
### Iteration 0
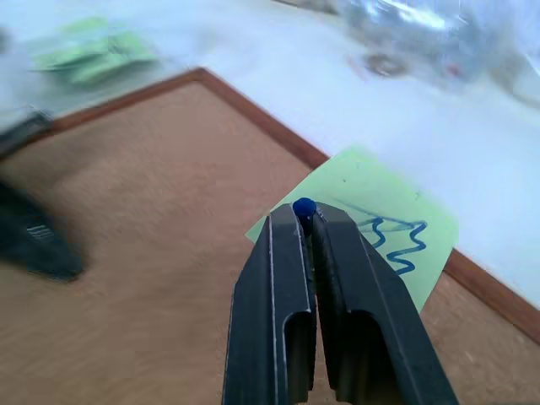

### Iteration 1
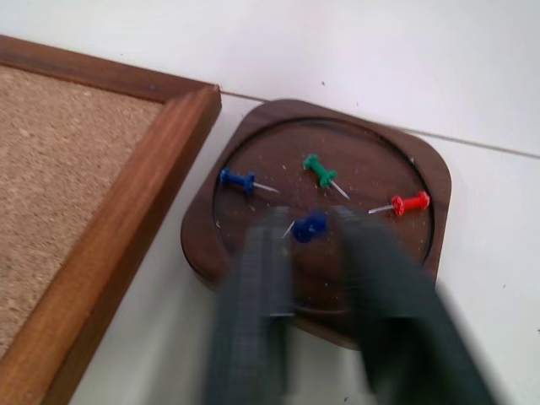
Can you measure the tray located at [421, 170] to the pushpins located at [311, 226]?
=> 6.6 centimeters
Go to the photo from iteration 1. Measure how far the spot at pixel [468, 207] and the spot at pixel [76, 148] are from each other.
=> 17.5 centimeters
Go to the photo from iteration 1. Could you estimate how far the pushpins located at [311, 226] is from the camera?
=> 11.5 centimeters
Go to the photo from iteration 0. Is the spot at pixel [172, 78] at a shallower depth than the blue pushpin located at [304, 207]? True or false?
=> false
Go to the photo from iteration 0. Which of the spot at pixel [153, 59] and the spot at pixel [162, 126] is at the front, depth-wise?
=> the spot at pixel [162, 126]
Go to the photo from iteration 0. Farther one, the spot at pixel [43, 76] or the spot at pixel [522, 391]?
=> the spot at pixel [43, 76]
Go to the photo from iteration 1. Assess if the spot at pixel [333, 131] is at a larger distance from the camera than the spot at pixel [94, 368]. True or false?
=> true
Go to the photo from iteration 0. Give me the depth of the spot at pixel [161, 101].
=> 31.5 centimeters
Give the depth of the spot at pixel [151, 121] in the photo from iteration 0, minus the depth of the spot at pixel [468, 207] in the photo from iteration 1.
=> 14.6 centimeters
